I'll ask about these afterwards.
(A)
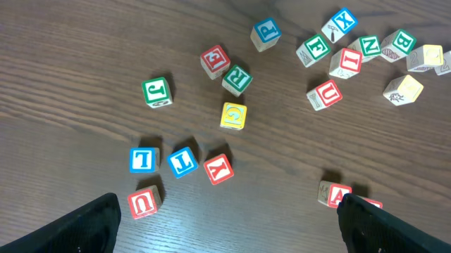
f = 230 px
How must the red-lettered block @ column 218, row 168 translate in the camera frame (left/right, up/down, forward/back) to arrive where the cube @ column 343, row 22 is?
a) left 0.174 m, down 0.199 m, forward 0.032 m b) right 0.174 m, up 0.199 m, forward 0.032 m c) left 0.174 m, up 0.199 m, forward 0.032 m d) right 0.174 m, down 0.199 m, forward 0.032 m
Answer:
b)
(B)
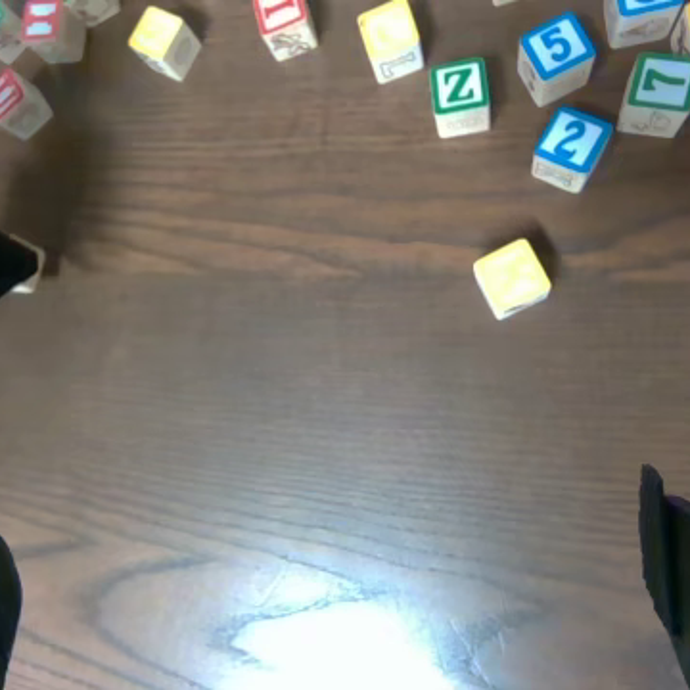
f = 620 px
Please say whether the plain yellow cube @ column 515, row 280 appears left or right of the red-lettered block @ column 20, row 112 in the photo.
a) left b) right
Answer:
b)
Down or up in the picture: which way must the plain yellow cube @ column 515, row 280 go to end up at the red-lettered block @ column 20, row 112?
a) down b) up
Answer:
b)
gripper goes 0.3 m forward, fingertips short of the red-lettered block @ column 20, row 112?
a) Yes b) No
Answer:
a)
